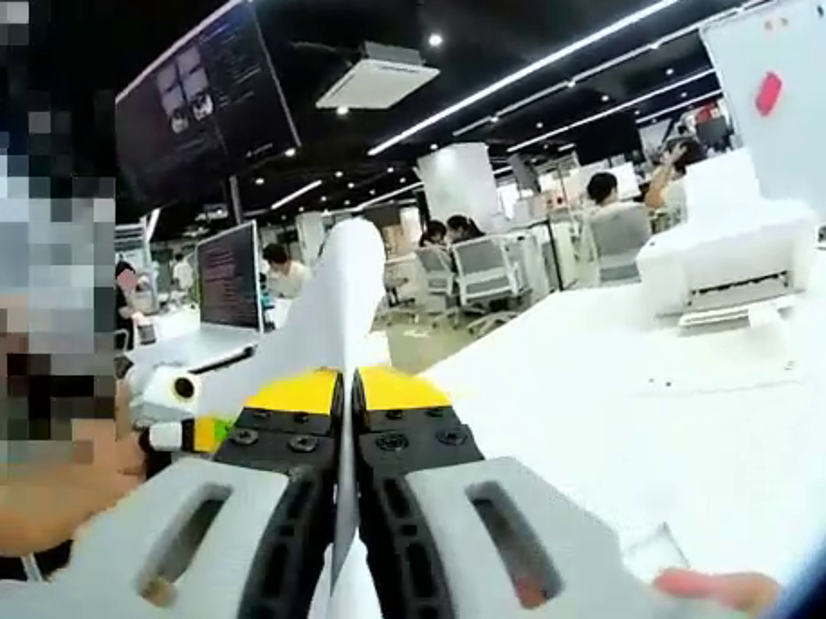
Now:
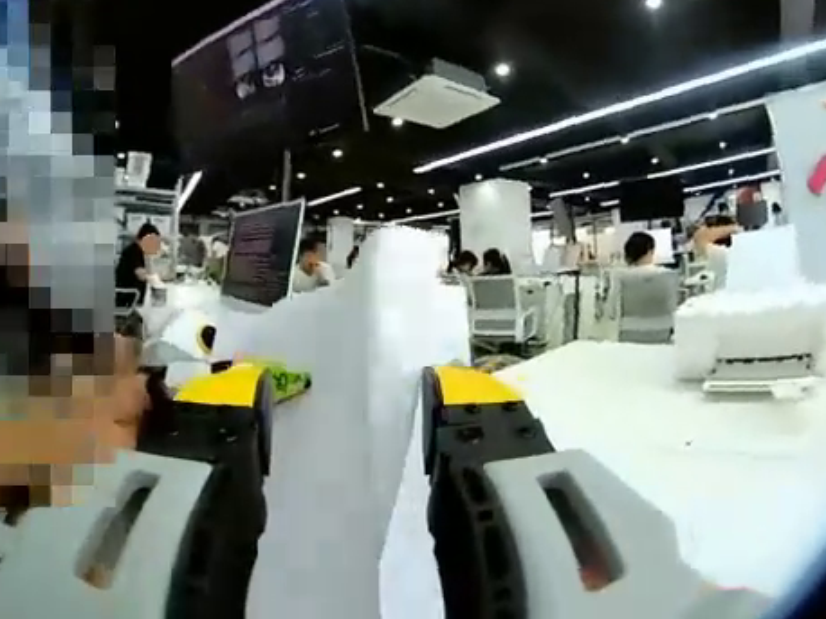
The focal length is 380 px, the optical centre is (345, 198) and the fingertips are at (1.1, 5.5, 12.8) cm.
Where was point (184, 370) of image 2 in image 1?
[161, 431]
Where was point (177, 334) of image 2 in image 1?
[153, 391]
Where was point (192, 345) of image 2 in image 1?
[169, 398]
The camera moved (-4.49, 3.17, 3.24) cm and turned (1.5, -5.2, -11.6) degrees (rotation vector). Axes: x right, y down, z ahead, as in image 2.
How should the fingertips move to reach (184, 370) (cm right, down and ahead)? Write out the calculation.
Match in image 1: (161, 431)
Lens distortion: too large to triangulate
Depth by eye: about 20.9 cm
Right of the camera: about -10.3 cm
Down from the camera: about 11.0 cm
Offset = (right, down, depth) - fingertips = (-10.3, 11.0, 20.9) - (1.1, 5.5, 12.8) = (-11.4, 5.5, 8.1) cm
Between the fingers? no
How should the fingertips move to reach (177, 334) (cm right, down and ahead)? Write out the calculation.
Match in image 1: (153, 391)
Lens distortion: too large to triangulate
Depth by eye: about 27.0 cm
Right of the camera: about -13.5 cm
Down from the camera: about 11.0 cm
Offset = (right, down, depth) - fingertips = (-13.5, 11.0, 27.0) - (1.1, 5.5, 12.8) = (-14.6, 5.5, 14.2) cm
Between the fingers? no
